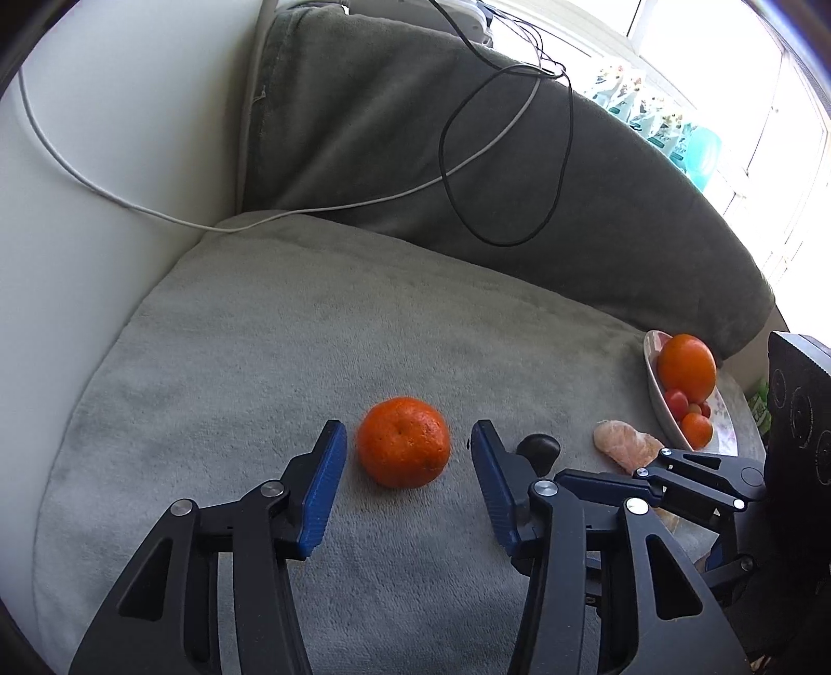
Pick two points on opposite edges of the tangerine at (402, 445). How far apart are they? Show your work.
True size: about 4.0 cm
Endpoints: (402, 396), (402, 489)
Size in the image = 489 - 396 = 93 px
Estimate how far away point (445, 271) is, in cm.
25.9
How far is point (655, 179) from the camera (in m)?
0.215
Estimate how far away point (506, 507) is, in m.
0.073
